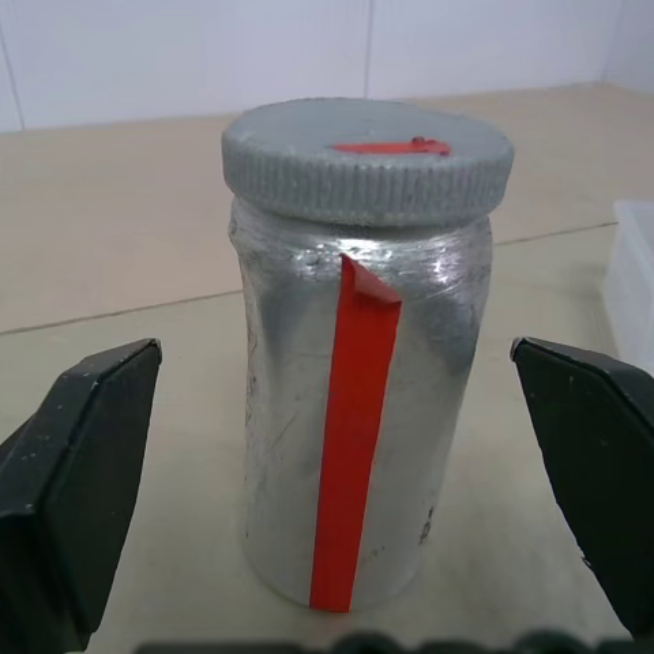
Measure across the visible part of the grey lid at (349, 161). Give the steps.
True span ≈ 4.2 cm
Endpoints: (223, 154), (508, 170)
Span in pixels = sqrt((508 - 223)^2 + (170 - 154)^2) = 285 px
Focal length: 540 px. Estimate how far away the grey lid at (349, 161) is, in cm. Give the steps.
Depth = focal length * true span / span in pixels = 540 * 4.2 / 285 = 8.0 cm
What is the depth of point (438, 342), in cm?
8.9
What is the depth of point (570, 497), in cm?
8.4
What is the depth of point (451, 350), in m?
0.091
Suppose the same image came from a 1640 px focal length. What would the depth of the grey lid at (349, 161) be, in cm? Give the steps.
Depth = focal length * true span / span in pixels = 1640 * 4.2 / 285 = 24.2 cm
